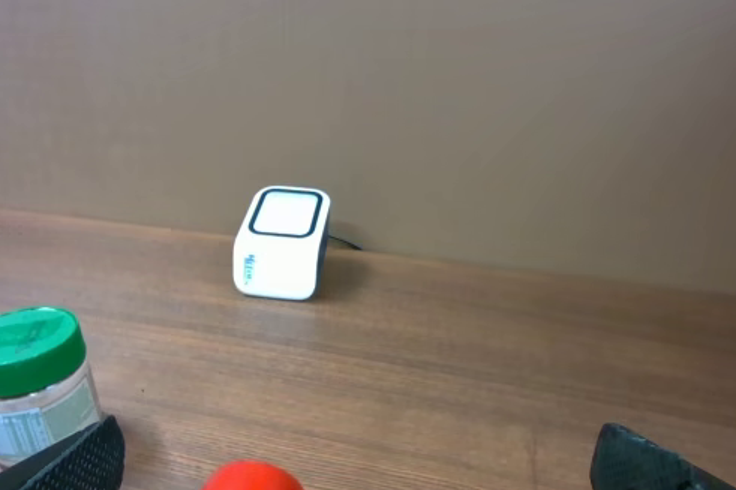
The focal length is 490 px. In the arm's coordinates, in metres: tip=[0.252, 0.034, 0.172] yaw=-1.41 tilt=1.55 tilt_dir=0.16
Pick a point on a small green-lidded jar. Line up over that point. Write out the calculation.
Small green-lidded jar: at (21, 352)
Going straight down, the gripper lands: below the picture
Offset right in the picture ~ -0.187 m
Offset up in the picture ~ 0.152 m
Picture right, in the arm's axes = (cos(yaw), sin(yaw)) = (cos(-1.41), sin(-1.41)) = (0.160, -0.987)
Picture up, in the arm's axes = (-sin(yaw), cos(yaw)) = (0.987, 0.160)
Move = offset right * picture right + offset up * picture up = -0.187 * (0.160, -0.987) + 0.152 * (0.987, 0.160) = (0.120, 0.209) m
New position = tip + move = (0.252, 0.034) + (0.120, 0.209) = (0.372, 0.243) m
Distance to move = sqrt(0.120**2 + 0.209**2) = 0.241 m
Already lined up (within 0.02 m)? 0.241 >= 0.02, so no
